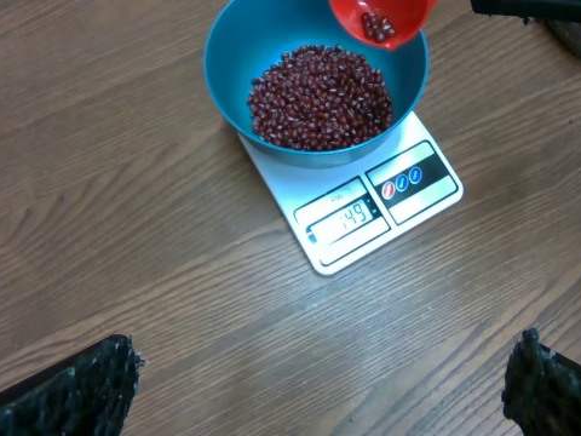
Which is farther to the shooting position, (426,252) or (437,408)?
(426,252)

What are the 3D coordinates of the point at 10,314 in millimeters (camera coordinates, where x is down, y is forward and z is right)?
(83, 359, -239)

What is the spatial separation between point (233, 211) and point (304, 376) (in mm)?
157

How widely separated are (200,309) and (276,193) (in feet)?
0.390

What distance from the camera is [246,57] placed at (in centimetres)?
34.6

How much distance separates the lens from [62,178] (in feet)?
1.301

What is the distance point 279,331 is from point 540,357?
267 mm

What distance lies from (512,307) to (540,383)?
27.8 centimetres

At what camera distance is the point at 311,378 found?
318mm

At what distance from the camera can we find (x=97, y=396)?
85 mm

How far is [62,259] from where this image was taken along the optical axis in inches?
14.56

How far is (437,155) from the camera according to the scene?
0.347 metres

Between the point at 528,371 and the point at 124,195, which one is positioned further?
the point at 124,195

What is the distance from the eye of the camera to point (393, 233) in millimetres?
335

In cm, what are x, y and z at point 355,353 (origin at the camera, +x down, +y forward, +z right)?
(11.1, 32.1, 5.4)

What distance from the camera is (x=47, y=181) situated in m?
0.397

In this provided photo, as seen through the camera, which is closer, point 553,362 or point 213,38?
point 553,362

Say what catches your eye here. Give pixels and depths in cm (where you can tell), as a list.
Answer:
- scale (425, 182): 34.3 cm
- scoop (381, 18)
